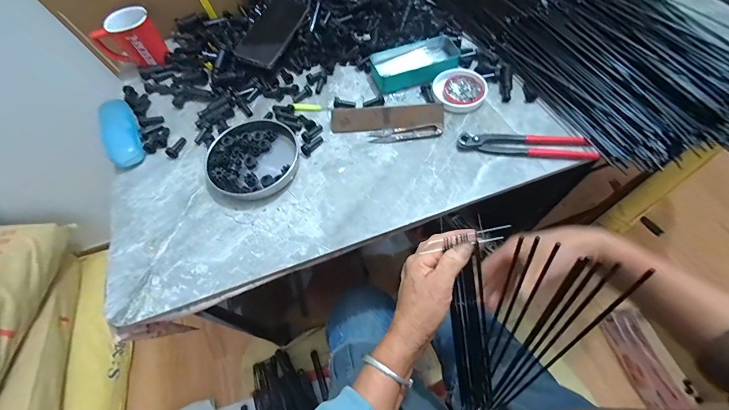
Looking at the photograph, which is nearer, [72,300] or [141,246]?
[141,246]

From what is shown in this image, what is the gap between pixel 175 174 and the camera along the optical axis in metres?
0.503

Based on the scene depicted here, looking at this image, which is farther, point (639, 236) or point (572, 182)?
point (639, 236)

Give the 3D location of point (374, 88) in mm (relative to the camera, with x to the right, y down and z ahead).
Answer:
(18, -211, 568)

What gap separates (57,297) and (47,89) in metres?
0.646

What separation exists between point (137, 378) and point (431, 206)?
3.966 ft

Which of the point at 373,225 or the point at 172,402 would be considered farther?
the point at 172,402

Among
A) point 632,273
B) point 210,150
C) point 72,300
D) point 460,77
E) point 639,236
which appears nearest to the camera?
point 632,273

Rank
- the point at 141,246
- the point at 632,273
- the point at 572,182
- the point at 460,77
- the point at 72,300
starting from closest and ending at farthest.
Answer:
the point at 632,273
the point at 141,246
the point at 460,77
the point at 572,182
the point at 72,300

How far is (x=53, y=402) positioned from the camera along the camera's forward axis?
0.846 meters

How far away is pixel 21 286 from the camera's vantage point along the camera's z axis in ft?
2.792

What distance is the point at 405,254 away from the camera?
121.8 cm

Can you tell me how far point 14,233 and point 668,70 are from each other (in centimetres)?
155.6

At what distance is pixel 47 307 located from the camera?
3.001ft

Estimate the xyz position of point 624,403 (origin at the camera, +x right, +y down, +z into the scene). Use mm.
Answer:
(847, 648, 1022)

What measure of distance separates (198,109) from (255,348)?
81.1 centimetres

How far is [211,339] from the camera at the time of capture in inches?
43.04

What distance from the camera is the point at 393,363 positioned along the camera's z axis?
30.9cm

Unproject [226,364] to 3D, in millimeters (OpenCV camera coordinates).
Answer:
(-470, 545, 1069)

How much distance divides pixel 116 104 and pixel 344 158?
17.28 inches

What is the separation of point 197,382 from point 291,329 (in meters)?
0.366

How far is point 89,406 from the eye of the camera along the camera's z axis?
36.36 inches

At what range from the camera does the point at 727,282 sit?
4.089 feet
